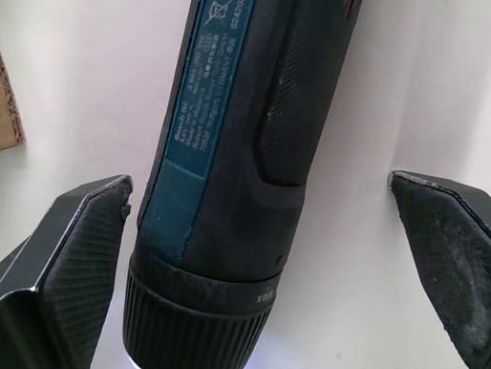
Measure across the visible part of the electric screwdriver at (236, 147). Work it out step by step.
True size ≈ 3.4 cm
Opposite edges: (163, 126), (309, 169)
Apparent size = √((309 - 163)² + (169 - 126)²) = 152 px
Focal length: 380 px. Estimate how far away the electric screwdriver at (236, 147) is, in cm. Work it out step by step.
Depth = focal length · true size / apparent size = 380 · 3.4 / 152 = 8.5 cm
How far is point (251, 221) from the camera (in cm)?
8.3
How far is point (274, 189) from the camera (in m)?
0.083
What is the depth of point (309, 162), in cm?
8.7
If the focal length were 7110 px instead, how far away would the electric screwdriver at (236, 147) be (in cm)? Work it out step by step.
Depth = focal length · true size / apparent size = 7110 · 3.4 / 152 = 159.0 cm
